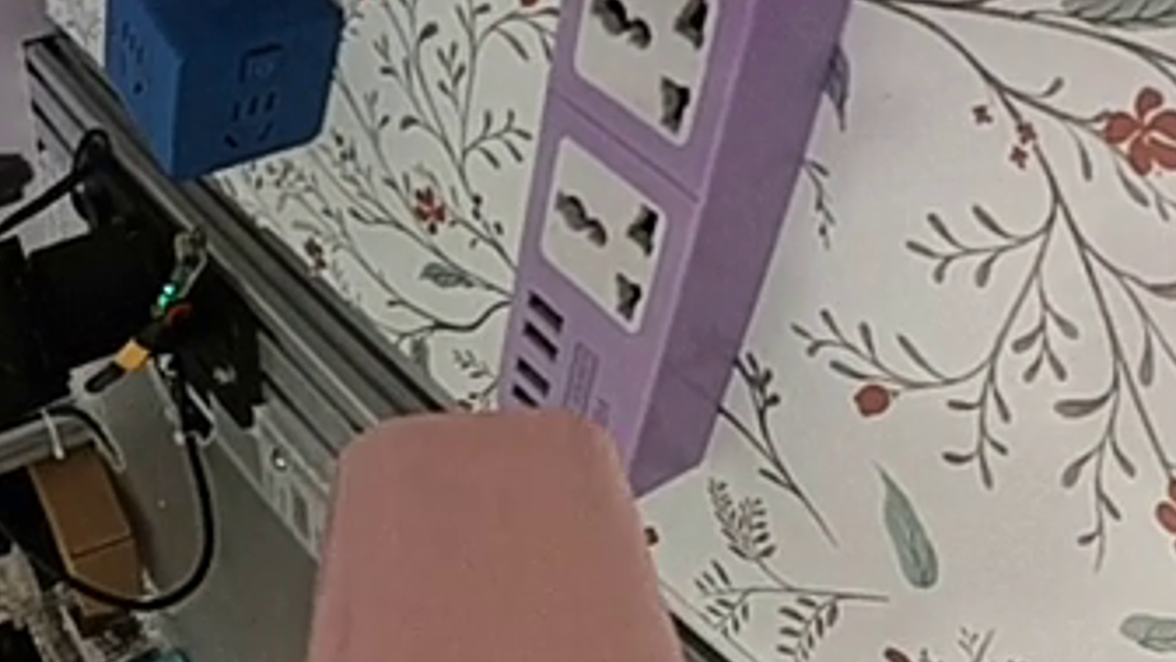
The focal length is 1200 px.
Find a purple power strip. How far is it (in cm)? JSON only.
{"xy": [705, 8], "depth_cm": 21.9}
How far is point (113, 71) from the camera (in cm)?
40.4
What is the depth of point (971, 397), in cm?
22.7
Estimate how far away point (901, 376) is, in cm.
24.0
